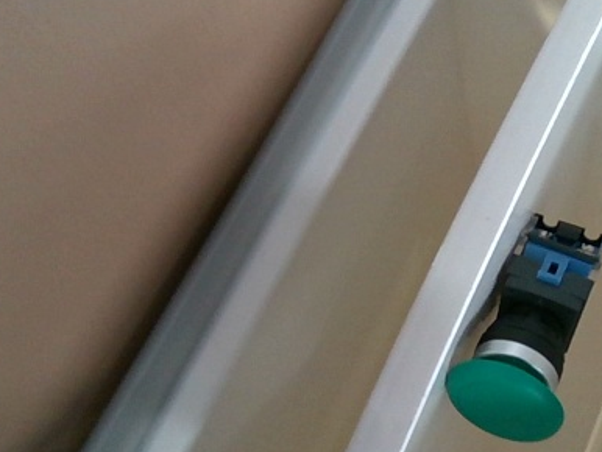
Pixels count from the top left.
Query: Quick one: depth of the surface at (156, 354)?
Result: 17.8 cm
Query: Distance of the surface at (184, 434) from the lens?
Result: 17.1 cm
Query: Camera distance of the surface at (531, 102)?
Result: 15.5 cm
Query: How far away does the surface at (217, 236) sit from the point where this was shot?
Result: 18.7 cm
Query: How far does the surface at (119, 295) lie from the point of view of this shot?
Result: 16.9 cm
Query: Tell me how far into the scene the surface at (568, 131) sits, measured from the camera.
Result: 20.2 cm
Query: From this vantage point, how far off is the surface at (400, 105)?
Result: 21.6 cm
Query: Quick check: how far is the surface at (119, 295) from the surface at (400, 105)?
Result: 11.4 cm
